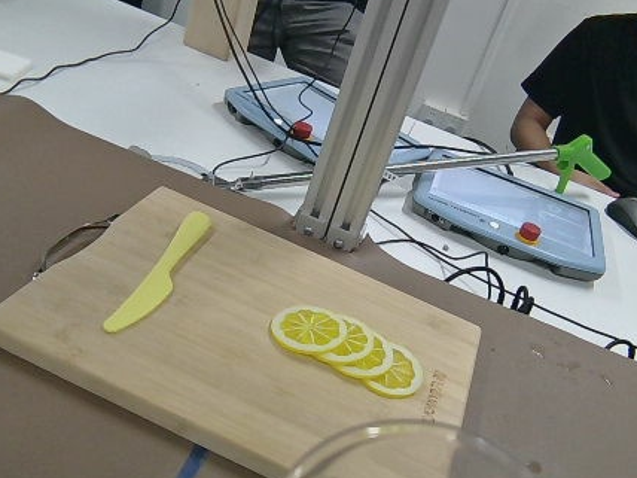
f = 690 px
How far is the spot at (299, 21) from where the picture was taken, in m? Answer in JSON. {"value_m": 1.539}
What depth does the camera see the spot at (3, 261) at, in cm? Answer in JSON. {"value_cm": 54.3}
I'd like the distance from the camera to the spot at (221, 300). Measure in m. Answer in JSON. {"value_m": 0.547}
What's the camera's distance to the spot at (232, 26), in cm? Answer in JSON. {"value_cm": 128.5}
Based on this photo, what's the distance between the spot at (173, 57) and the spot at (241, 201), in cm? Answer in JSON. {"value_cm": 65.3}
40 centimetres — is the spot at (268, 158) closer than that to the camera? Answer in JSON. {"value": false}
